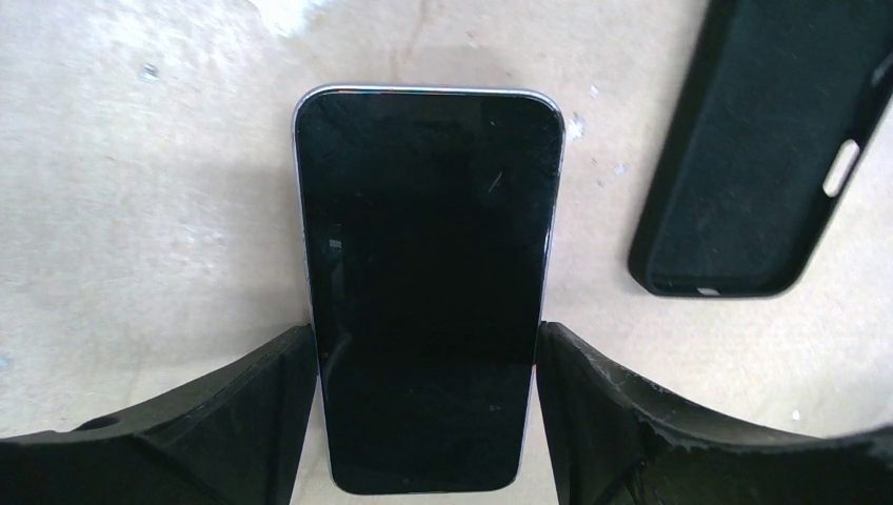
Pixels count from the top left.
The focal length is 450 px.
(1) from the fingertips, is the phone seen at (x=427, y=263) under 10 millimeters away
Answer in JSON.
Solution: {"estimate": false}
